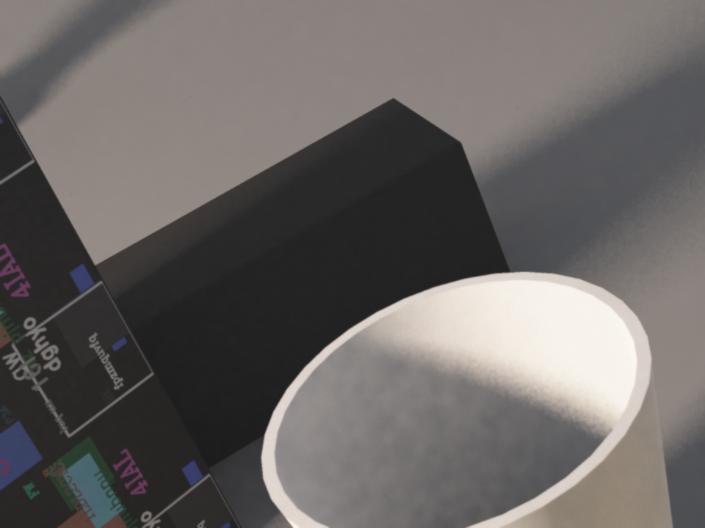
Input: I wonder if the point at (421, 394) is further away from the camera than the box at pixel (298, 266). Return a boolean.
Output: false
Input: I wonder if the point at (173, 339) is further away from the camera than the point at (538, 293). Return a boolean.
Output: true
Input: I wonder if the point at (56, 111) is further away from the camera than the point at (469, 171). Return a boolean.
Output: true
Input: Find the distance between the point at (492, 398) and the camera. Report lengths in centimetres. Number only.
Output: 35.9
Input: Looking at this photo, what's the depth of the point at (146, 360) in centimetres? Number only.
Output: 40.1
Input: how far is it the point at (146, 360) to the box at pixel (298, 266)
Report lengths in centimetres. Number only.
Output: 7.2
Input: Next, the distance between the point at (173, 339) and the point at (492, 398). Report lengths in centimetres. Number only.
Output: 12.5
